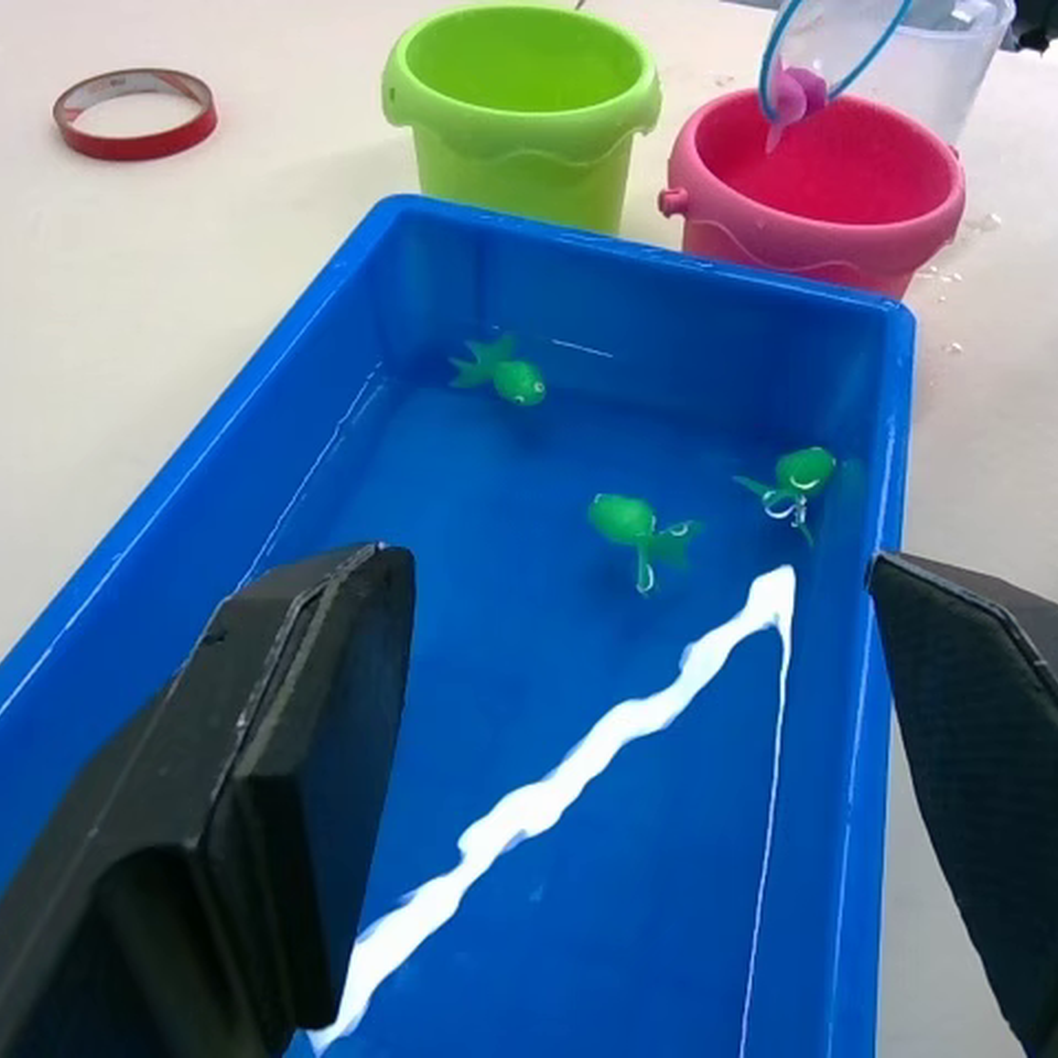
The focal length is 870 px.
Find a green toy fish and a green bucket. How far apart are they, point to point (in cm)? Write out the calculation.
Green toy fish: pixel (801, 472), depth ≈ 29.6 cm
Green bucket: pixel (521, 122), depth ≈ 31.4 cm
Gap in the image plane ≈ 16.2 cm
Depth gap = 31.4 - 29.6 = 1.8 cm
Distance = √(gap in the image plane² + depth gap²) = √(16.2² + 1.8²) = 16.3 cm
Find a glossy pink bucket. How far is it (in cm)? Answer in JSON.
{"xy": [856, 199], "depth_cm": 36.5}
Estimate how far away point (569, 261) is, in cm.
29.7
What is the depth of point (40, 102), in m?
0.501
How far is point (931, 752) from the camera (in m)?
0.083
